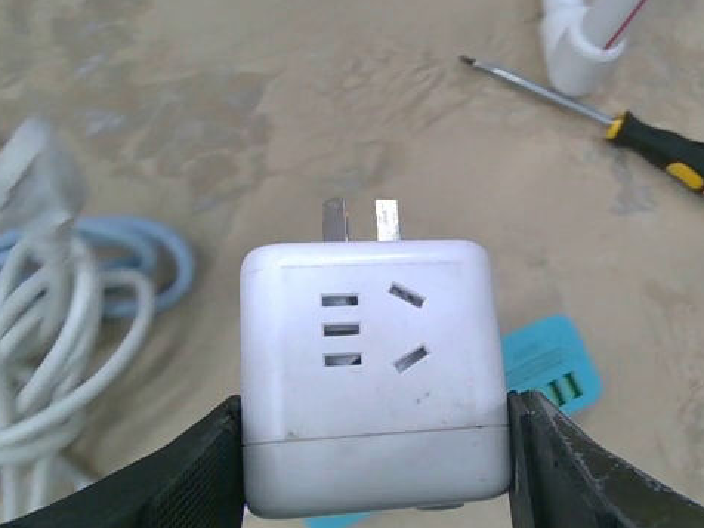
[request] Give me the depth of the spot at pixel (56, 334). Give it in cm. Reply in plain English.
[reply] Maybe 28.4 centimetres.
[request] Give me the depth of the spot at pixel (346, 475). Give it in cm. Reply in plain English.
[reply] Maybe 12.2 centimetres.
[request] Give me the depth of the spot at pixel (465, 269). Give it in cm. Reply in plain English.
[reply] Maybe 13.7 centimetres.
